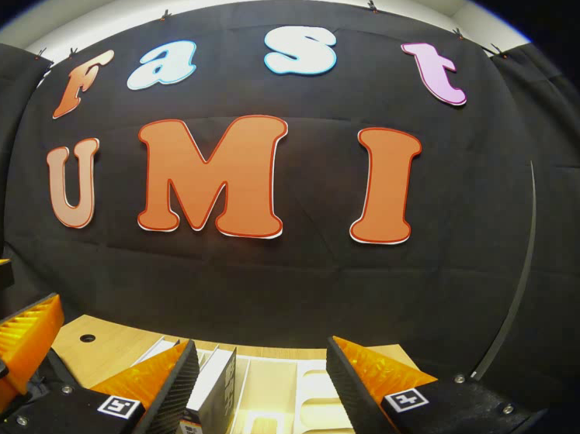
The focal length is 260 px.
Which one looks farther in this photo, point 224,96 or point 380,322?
point 380,322

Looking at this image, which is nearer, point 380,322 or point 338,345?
point 338,345

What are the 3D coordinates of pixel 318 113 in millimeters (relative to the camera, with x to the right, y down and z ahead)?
(70, -261, 510)

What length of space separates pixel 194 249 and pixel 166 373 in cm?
51.1

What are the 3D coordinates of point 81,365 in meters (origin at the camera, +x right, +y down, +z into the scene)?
(-0.526, 0.426, 0.354)

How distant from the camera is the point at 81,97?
1.691 ft

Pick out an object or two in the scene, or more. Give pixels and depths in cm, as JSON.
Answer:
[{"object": "table", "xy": [104, 343], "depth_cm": 49.7}, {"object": "book", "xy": [213, 401], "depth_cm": 21.0}]

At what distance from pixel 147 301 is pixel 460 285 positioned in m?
0.92

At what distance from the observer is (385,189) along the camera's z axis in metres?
0.53

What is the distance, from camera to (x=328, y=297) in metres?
0.59

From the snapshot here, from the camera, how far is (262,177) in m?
0.53

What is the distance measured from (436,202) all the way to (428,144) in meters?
0.16

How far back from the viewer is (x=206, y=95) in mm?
513

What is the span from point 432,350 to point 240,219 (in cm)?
77.0

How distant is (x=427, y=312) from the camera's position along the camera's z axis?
59.0cm

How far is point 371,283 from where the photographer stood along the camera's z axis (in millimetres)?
575

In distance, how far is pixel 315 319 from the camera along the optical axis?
60.3 centimetres

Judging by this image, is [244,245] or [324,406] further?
[244,245]
